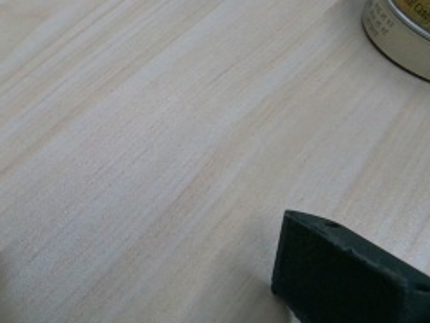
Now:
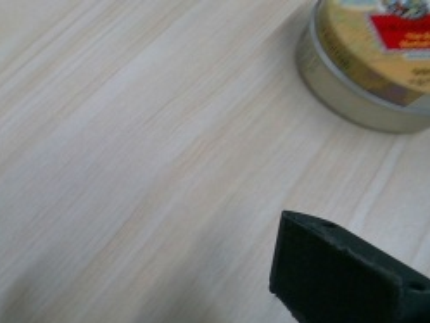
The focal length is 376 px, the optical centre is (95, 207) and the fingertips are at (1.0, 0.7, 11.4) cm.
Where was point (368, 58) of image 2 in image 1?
out of view
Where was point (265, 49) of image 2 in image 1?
[328, 18]
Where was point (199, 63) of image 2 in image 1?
[260, 30]
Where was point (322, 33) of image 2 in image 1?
out of view
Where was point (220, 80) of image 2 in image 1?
[284, 45]
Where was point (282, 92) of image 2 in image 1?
[352, 56]
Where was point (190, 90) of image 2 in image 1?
[254, 55]
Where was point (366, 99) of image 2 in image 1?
out of view
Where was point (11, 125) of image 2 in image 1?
[68, 86]
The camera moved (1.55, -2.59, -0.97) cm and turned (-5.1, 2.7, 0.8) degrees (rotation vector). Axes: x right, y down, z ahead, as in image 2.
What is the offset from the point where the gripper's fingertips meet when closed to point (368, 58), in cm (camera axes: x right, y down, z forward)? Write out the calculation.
Same point in image 1: out of view, so can't triangulate
Depth by eye ≈ 13.3 cm
Right of the camera ≈ 9.8 cm
Down from the camera ≈ -5.4 cm
Offset = (right, down, depth) - fingertips = (9.8, -5.4, 13.3) - (1.0, 0.7, 11.4) = (8.8, -6.1, 1.9) cm
Between the fingers? no
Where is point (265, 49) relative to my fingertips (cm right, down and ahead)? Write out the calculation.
Same point in image 1: (328, 18)
Lens distortion: small
Corrected for the turn = (328, 18) rotated by (5.1, -2.7, -0.8) degrees = (312, -23)
Parallax in y = -23 - 49 = -72 px
Pixels from centre = -23 - 207 = -230 px
Depth = (focal length · move down - pixels from centre · move ahead) / parallax = (376 · (-2.59) - (-230) · (-0.97)) / (-72) = (-973.84 - 223.1) / (-72) = -1196.94 / (-72) = 16.6 cm
Right of the camera = (x - centre x) · depth / focal length = (265 - 95) · 16.6 / 376 = 7.5 cm
Down from the camera = (y - centre y) · depth / focal length = (49 - 207) · 16.6 / 376 = -7.0 cm
Offset = (right, down, depth) - fingertips = (7.5, -7.0, 16.6) - (1.0, 0.7, 11.4) = (6.5, -7.7, 5.2) cm
Between the fingers? no
